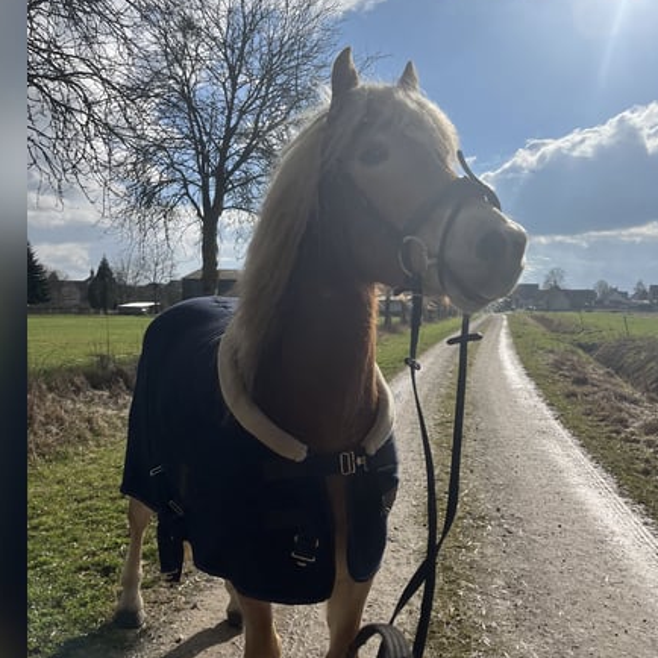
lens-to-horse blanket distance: 1.5 m
